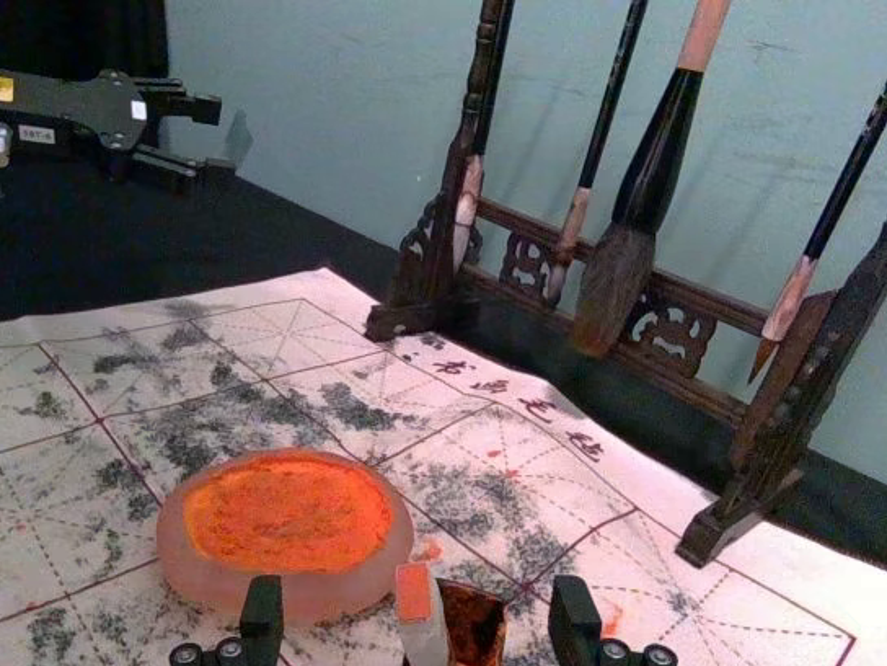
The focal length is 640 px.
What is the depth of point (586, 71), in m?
0.465
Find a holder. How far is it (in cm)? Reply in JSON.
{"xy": [480, 640], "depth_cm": 21.2}
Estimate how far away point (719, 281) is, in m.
0.427
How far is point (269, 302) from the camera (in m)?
0.492
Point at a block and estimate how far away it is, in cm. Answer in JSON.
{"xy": [421, 624], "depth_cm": 14.4}
